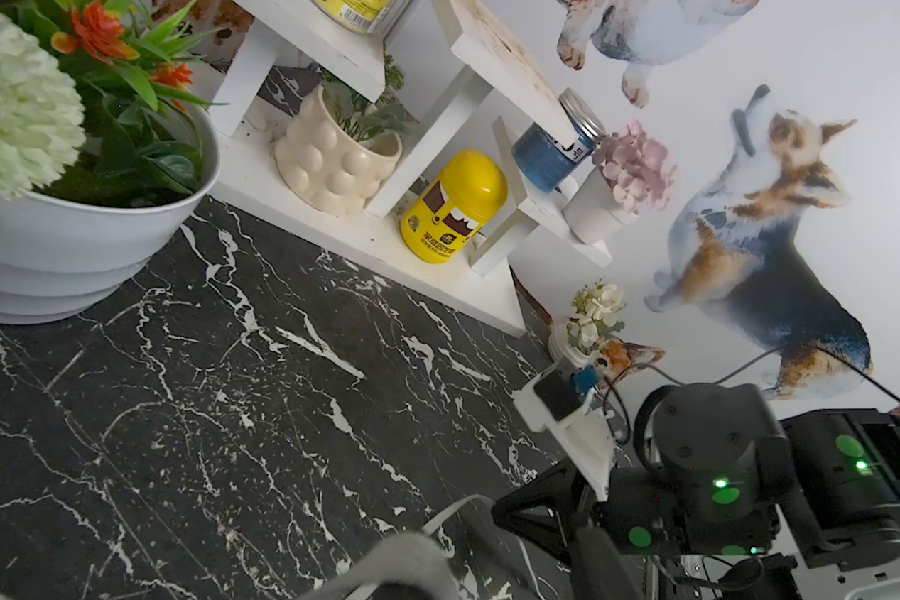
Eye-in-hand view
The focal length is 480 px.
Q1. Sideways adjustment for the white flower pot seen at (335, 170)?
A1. It's 161mm left.

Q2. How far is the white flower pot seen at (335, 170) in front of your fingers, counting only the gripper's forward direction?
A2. Close to 372mm.

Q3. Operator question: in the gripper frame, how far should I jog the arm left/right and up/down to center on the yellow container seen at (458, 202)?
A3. Shift 56mm left and 65mm down.

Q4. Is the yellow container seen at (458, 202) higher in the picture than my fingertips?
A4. Yes.

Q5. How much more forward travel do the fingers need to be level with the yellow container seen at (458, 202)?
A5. 422mm along the approach axis.

